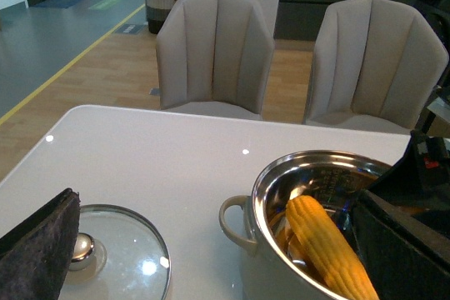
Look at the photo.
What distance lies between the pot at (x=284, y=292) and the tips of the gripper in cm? 28.4 cm
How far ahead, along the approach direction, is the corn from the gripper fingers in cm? 15.1 cm
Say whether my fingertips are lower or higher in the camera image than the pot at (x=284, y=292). higher
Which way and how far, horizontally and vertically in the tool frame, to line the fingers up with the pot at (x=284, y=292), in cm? right: 9.4 cm / down: 23.6 cm
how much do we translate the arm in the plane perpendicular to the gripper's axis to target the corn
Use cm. right: 15.2 cm / down: 22.1 cm
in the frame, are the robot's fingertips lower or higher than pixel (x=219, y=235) higher
